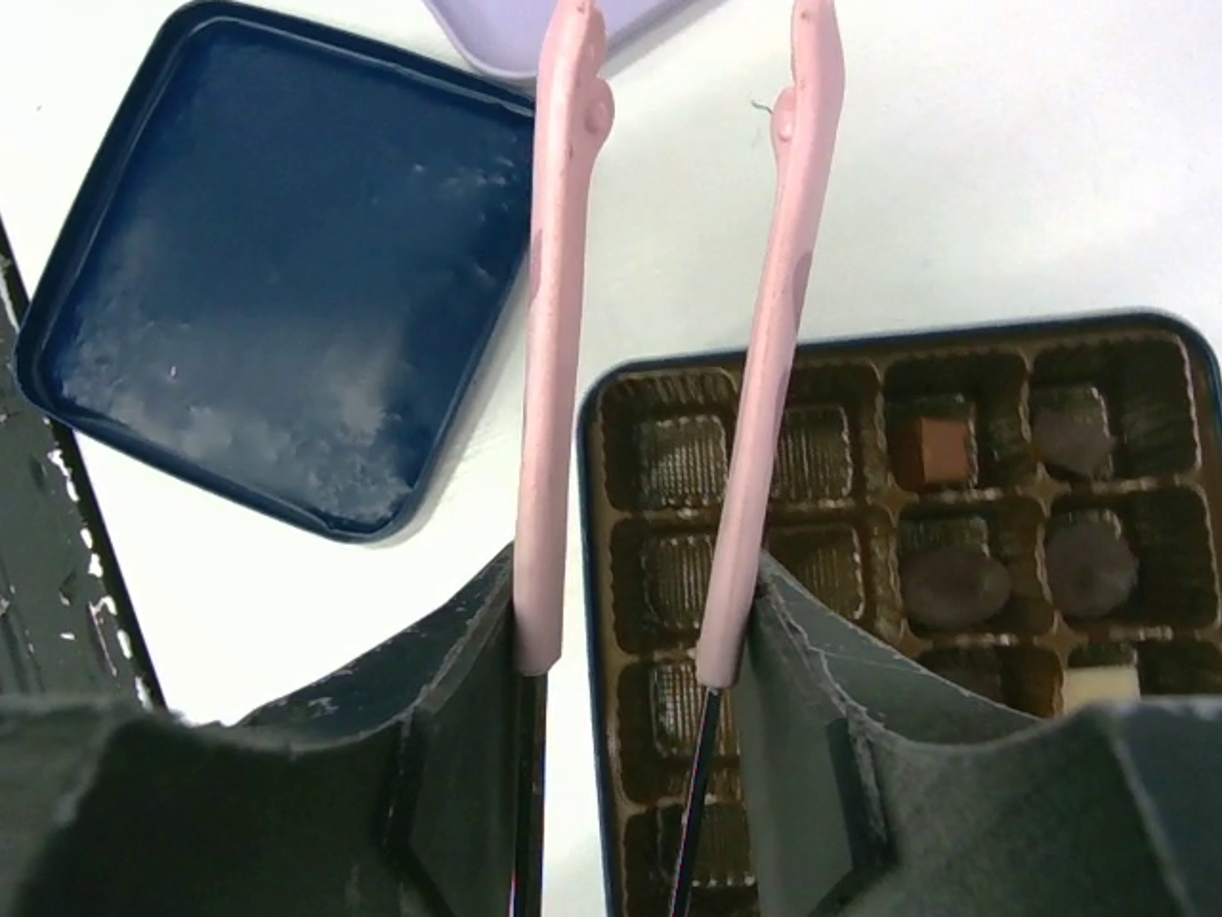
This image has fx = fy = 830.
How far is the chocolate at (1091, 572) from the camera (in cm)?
25.3
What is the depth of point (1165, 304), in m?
0.288
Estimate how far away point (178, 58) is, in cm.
35.1
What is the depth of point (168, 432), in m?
0.329
